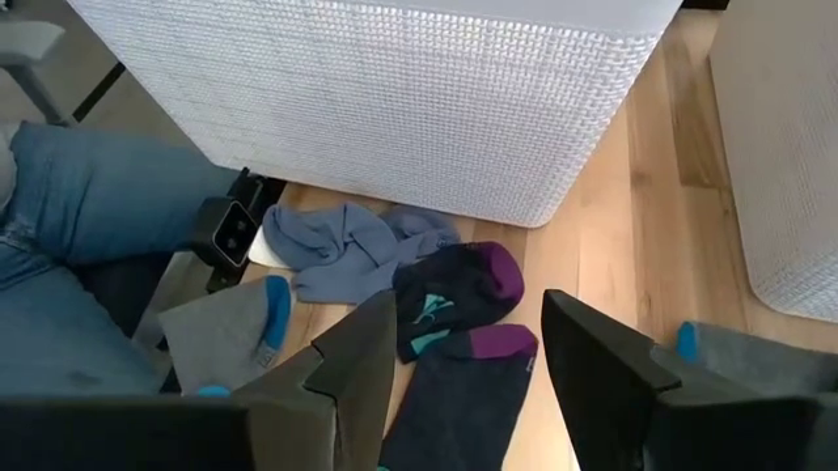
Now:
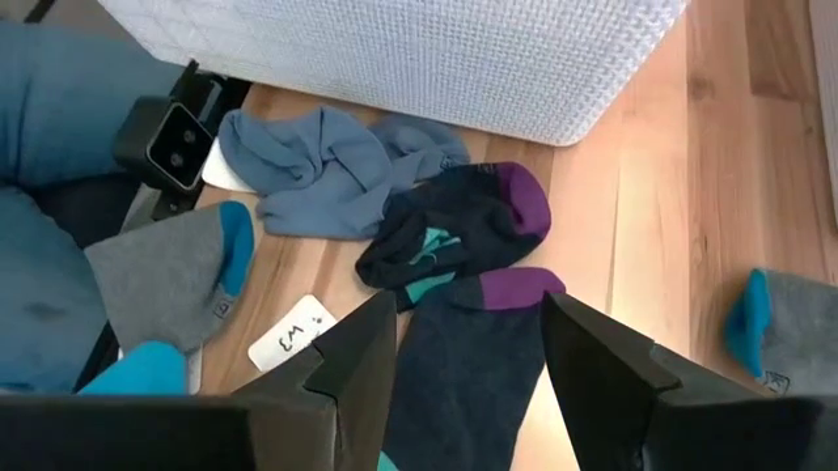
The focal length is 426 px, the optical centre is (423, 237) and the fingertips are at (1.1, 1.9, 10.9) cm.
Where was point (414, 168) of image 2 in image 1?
[416, 247]
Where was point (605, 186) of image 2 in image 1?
[567, 259]
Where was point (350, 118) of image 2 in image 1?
[366, 209]
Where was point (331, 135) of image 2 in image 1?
[352, 223]
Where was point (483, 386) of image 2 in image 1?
[474, 421]
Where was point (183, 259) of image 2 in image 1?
[236, 322]
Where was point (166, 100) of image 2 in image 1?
[227, 198]
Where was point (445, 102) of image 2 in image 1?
[440, 194]
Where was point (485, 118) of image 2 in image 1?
[471, 206]
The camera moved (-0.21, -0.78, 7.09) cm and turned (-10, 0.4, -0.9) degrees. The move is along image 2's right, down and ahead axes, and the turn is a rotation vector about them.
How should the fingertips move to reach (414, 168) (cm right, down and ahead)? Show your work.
In image 1: (416, 247)
Lens distortion: small
With the camera's turn undone = (416, 247) rotated by (10, -0.4, 0.9) degrees = (413, 172)
Parallax in y = 172 - 168 = 4 px, too small to triangulate
Estimated depth ≈ 27.0 cm
Right of the camera = (x - centre x) × depth / focal length = (414 - 423) × 27.0 / 426 = -0.6 cm
Down from the camera = (y - centre y) × depth / focal length = (168 - 237) × 27.0 / 426 = -4.4 cm
Offset = (right, down, depth) - fingertips = (-0.6, -4.4, 27.0) - (1.1, 1.9, 10.9) = (-1.7, -6.3, 16.1) cm
Between the fingers? no
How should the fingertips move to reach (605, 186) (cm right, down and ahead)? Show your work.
In image 1: (567, 259)
Lens distortion: small
With the camera's turn undone = (567, 259) rotated by (10, -0.4, 0.9) degrees = (565, 187)
Parallax in x = 565 - 605 = -40 px
Pixels from centre = 565 - 423 = 142 px
Depth = (focal length × move right - pixels from centre × move ahead) / parallax = (426 × (-0.21) - 142 × 7.09) / (-40) = (-89.46 - 1006.78) / (-40) = -1096.24 / (-40) = 27.4 cm
Right of the camera = (x - centre x) × depth / focal length = (605 - 423) × 27.4 / 426 = 11.7 cm
Down from the camera = (y - centre y) × depth / focal length = (186 - 237) × 27.4 / 426 = -3.3 cm
Offset = (right, down, depth) - fingertips = (11.7, -3.3, 27.4) - (1.1, 1.9, 10.9) = (10.6, -5.2, 16.5) cm
Between the fingers? no
